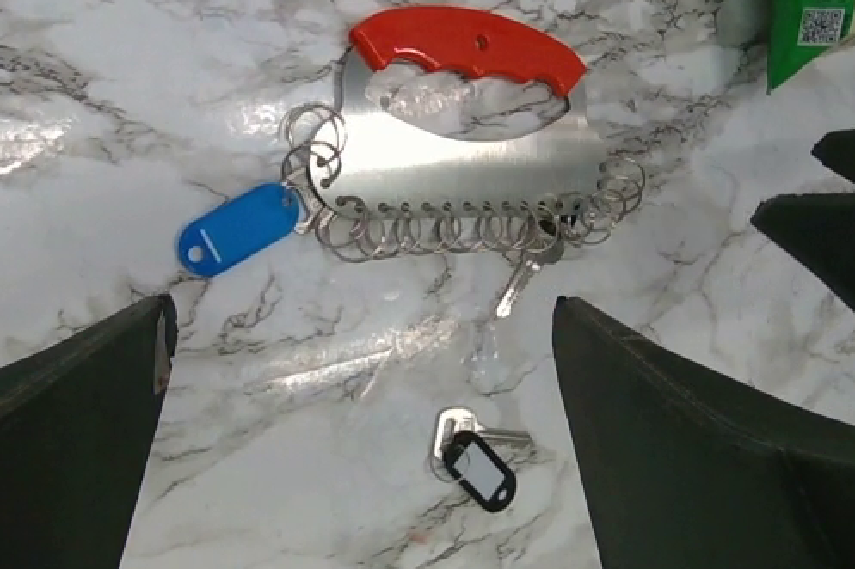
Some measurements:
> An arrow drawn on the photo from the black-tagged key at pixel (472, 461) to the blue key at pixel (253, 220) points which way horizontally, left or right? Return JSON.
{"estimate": "left"}
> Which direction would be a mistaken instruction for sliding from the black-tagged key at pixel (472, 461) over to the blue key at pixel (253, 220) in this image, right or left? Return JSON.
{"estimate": "right"}
